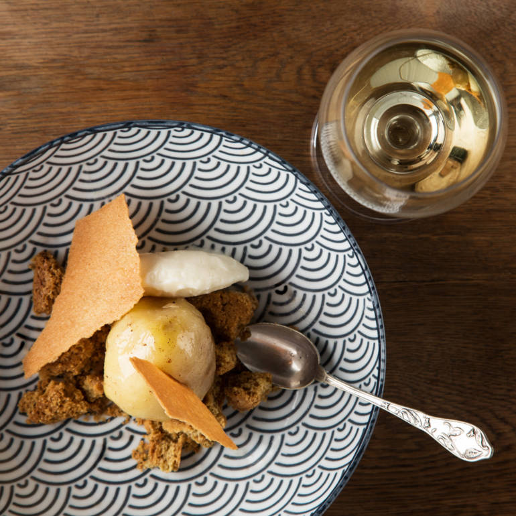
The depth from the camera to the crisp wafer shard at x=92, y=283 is 34 centimeters.
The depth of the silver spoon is 36 centimeters.
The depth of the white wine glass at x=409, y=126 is 36 centimeters.
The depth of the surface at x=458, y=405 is 38 centimeters.
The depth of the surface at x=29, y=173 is 35 centimeters.
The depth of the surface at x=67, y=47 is 37 centimeters.
